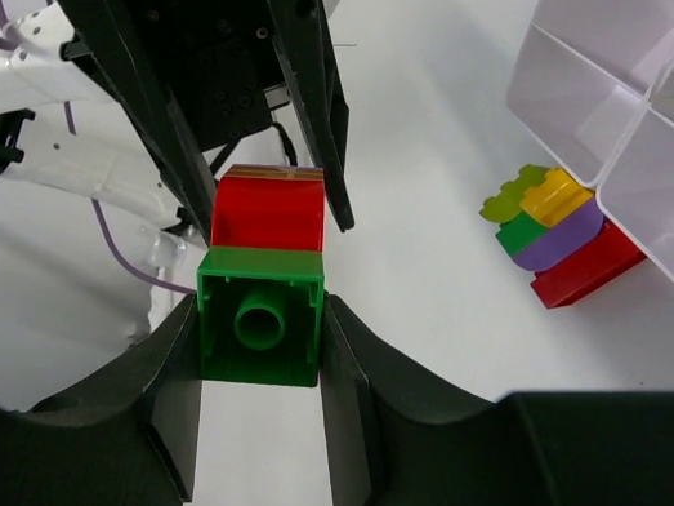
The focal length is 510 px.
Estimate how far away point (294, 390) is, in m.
0.58
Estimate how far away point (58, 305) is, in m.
1.37
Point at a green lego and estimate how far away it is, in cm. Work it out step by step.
Location: (259, 294)
Endpoints: (255, 382), (263, 249)
Size in the image = sqrt((263 - 255)**2 + (382 - 249)**2) = 133 px
True size ~ 3.5 cm
Distance from the camera = focal length * true size / size in the image = 510 * 3.5 / 133 = 13.4 cm
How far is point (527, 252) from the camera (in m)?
0.32
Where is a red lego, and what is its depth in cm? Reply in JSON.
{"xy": [610, 256], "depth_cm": 27.9}
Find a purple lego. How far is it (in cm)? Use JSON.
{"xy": [580, 227], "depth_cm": 29.1}
